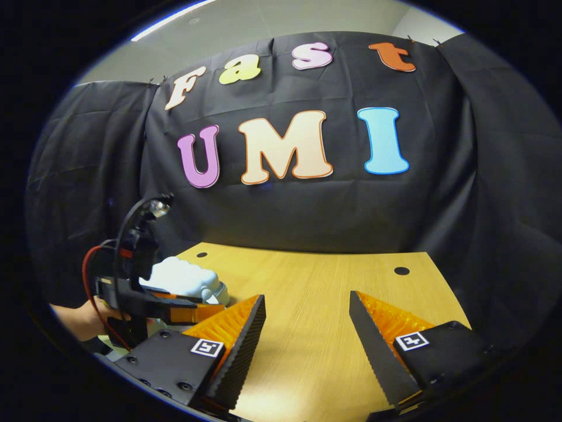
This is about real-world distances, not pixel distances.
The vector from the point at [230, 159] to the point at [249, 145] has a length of 4.7 inches.
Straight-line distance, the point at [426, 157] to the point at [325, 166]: 18.1 inches.
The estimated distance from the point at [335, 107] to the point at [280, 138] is 11.5 inches.
